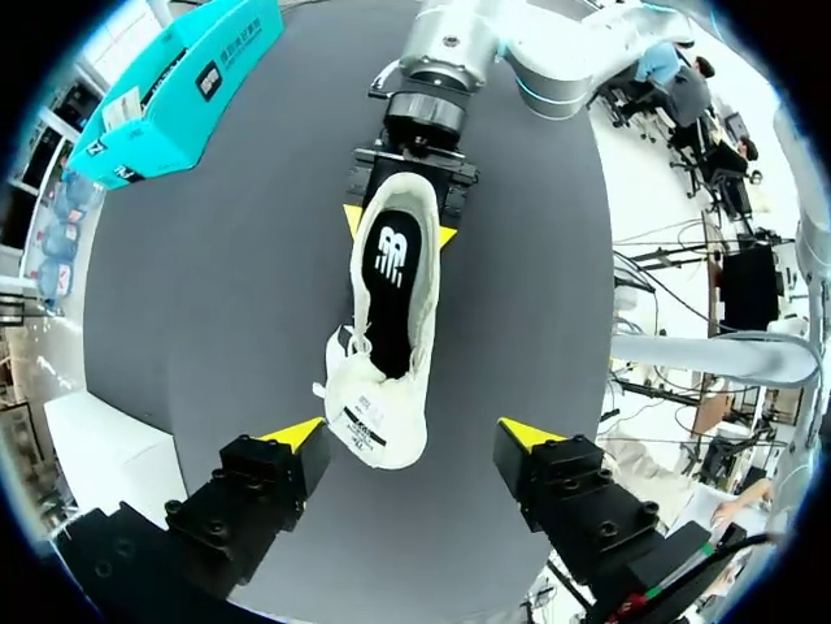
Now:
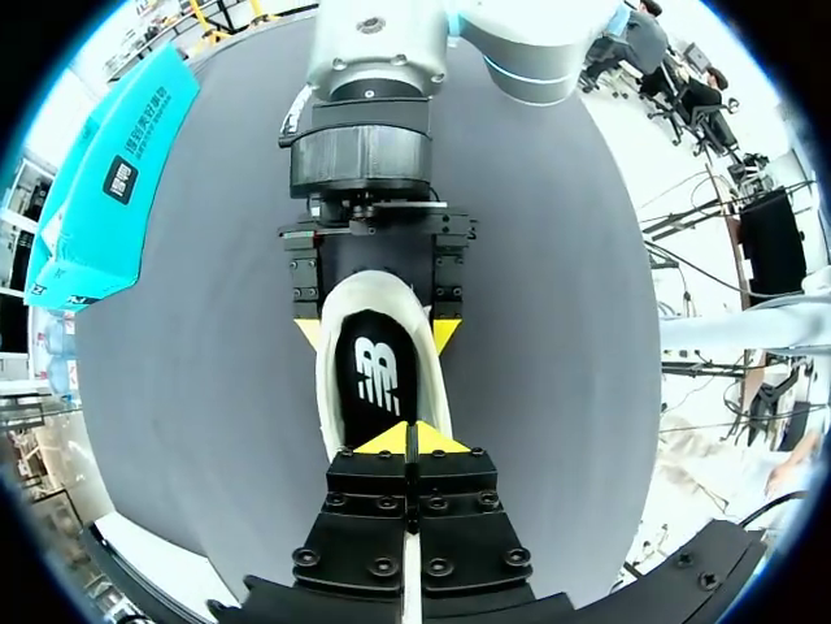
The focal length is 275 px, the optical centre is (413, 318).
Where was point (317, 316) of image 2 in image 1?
[361, 205]
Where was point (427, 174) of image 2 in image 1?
[460, 135]
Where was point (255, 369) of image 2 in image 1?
[289, 246]
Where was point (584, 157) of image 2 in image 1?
[577, 170]
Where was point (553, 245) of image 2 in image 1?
[533, 219]
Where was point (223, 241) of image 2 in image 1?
[289, 151]
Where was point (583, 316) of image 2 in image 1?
[546, 276]
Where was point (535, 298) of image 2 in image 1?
[511, 250]
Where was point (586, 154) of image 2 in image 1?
[580, 167]
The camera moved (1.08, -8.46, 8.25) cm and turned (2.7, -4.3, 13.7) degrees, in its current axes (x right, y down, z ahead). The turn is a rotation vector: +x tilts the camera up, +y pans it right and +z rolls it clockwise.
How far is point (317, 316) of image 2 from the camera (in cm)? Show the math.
In image 1: (361, 205)
Lens distortion: too large to triangulate
Depth ≈ 18.9 cm
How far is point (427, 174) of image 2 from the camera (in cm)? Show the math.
In image 1: (460, 135)
Lens distortion: too large to triangulate
Depth ≈ 10.8 cm
